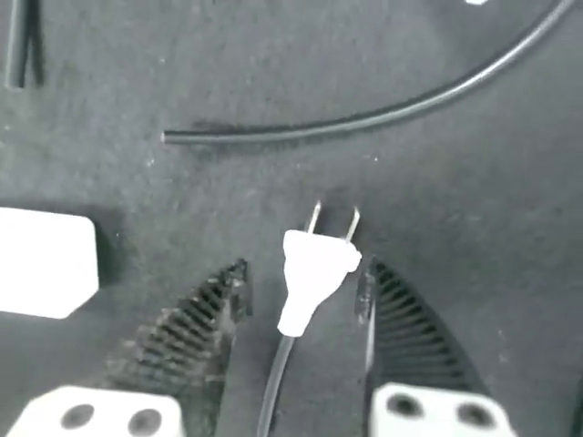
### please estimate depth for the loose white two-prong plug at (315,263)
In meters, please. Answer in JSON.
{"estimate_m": 0.14}

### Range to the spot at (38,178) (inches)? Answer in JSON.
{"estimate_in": 6}

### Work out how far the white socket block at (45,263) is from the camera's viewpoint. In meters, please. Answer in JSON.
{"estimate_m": 0.14}

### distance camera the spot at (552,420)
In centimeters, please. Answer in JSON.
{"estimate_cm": 16}

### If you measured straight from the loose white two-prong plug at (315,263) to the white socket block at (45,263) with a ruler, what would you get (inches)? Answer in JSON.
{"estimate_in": 4}

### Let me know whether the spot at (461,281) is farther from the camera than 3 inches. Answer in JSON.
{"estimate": true}

